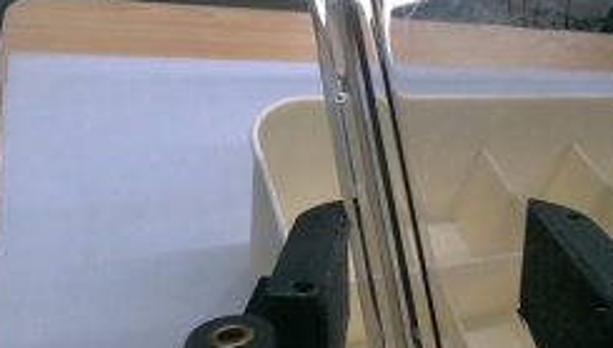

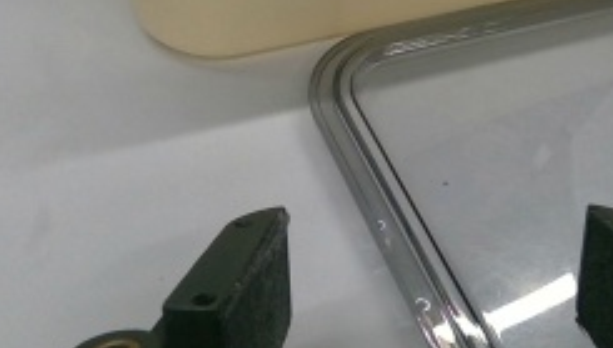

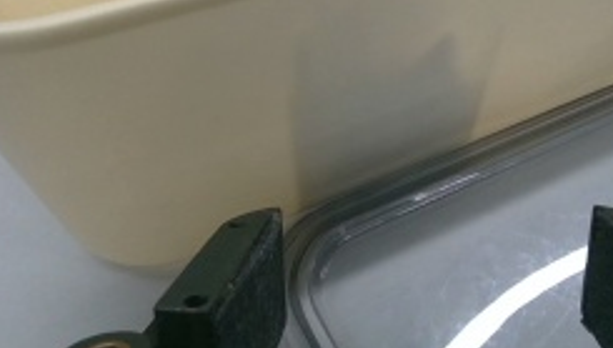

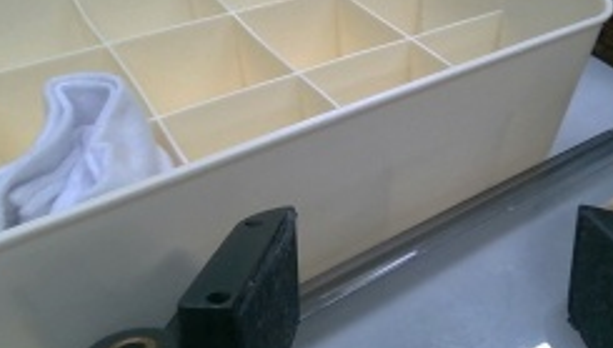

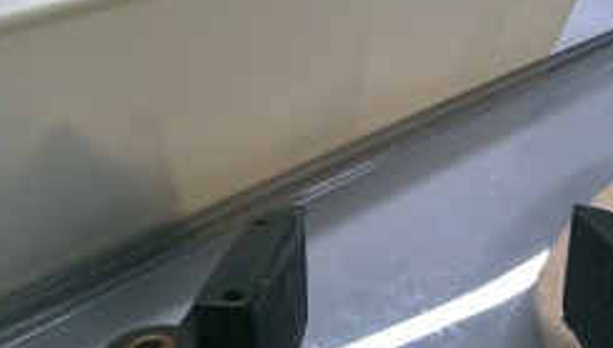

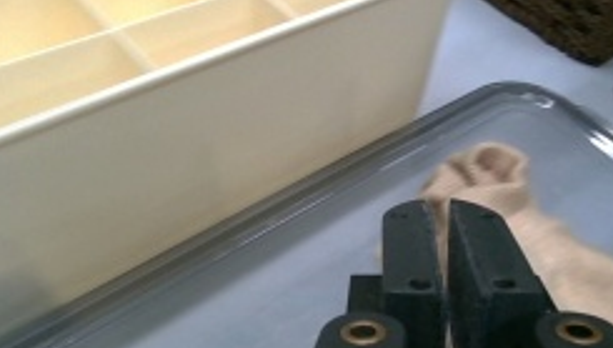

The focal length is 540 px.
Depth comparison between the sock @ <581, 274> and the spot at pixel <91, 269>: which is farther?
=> spot at pixel <91, 269>
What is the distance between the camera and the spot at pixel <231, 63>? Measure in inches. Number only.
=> 6.0
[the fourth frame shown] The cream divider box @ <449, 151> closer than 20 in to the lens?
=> yes
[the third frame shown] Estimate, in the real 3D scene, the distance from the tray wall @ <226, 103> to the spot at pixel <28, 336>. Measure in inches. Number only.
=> 3.0
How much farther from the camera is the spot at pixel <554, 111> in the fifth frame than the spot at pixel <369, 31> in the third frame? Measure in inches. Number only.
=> 3.0
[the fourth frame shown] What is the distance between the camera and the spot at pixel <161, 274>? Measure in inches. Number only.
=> 6.1
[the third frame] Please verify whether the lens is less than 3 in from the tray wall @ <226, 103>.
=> no
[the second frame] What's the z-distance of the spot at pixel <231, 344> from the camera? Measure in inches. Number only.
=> 2.5
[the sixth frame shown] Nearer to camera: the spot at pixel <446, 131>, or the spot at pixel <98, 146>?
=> spot at pixel <98, 146>
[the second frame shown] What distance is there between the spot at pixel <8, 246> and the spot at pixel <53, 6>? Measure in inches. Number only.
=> 3.4
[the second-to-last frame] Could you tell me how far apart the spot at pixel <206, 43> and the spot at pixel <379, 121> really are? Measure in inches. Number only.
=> 2.8
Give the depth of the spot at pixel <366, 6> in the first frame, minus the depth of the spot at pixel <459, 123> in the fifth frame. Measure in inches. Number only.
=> -3.4
